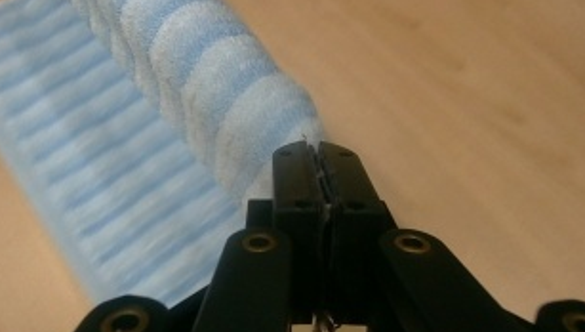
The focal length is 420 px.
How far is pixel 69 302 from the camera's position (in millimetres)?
209

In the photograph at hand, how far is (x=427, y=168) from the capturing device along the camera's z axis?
0.815 ft

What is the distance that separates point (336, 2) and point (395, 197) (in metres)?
0.144

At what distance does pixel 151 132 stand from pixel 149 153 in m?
0.014

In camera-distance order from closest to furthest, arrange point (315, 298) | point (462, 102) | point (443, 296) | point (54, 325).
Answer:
1. point (443, 296)
2. point (315, 298)
3. point (54, 325)
4. point (462, 102)

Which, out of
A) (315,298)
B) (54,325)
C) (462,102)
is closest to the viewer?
(315,298)

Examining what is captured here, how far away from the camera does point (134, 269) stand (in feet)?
0.711

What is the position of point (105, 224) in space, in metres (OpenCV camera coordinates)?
(-0.104, 0.032, 0.224)

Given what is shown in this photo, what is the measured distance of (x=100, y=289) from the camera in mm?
212

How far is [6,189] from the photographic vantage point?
227 millimetres

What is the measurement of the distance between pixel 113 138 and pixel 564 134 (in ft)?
0.904

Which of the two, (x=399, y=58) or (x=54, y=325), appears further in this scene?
(x=399, y=58)

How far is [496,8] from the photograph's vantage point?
29.5 cm

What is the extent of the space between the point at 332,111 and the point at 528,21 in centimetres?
15.7

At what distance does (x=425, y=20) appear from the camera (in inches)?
11.35

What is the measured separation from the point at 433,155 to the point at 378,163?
3.4 cm

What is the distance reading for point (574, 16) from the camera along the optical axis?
297 millimetres

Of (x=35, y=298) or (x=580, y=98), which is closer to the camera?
(x=35, y=298)

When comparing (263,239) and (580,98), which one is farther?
(580,98)

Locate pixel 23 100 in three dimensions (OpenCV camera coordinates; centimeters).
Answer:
(-16.8, -4.1, 24.7)

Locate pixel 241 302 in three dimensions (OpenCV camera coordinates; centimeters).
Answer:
(-0.8, 2.0, 6.0)

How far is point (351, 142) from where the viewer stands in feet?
0.826

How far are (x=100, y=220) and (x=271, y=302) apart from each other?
0.195 meters
